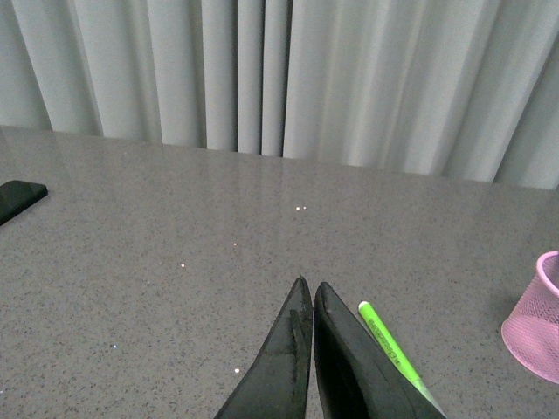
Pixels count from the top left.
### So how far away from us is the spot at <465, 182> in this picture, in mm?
Approximately 675 mm.

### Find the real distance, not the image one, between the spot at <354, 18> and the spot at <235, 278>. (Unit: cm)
48.0 cm

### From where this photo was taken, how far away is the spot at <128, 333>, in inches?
About 13.7 in from the camera.

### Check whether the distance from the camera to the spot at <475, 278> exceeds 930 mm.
Nope

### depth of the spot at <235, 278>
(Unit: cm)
42.1 cm.

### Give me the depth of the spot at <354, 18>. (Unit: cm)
It's 59.0 cm away.

